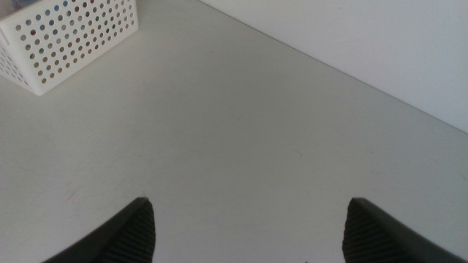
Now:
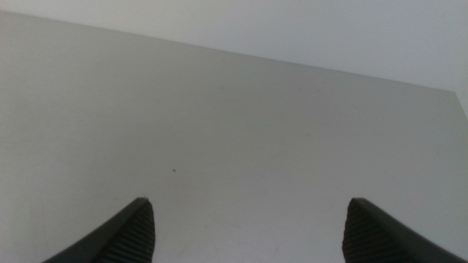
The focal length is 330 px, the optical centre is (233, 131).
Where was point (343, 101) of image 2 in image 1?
out of view
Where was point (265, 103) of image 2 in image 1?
[420, 194]
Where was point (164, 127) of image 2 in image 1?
[304, 201]
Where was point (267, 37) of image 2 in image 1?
[443, 100]
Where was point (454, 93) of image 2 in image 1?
out of view
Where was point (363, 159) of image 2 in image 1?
out of view
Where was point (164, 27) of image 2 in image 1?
[323, 55]
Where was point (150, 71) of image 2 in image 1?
[299, 114]
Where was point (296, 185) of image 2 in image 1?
out of view
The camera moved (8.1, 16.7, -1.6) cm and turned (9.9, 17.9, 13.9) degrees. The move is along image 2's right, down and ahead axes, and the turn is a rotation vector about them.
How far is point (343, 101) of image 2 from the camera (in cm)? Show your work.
In image 1: out of view, so can't triangulate
Depth ≈ 53.3 cm
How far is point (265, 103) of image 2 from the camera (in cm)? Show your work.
In image 1: (420, 194)
Lens distortion: small
Without the rotation = (420, 194) rotated by (-9.9, -17.9, -13.9) degrees = (321, 212)
Parallax in y = 212 - 103 = 109 px
Pixels from centre = 212 - 131 = 81 px
Depth = (focal length × move down - pixels from centre × move ahead) / parallax = (330 × 16.7 - 81 × (-1.6)) / 109 = (5511 - (-129.6)) / 109 = 5640.6 / 109 = 51.7 cm
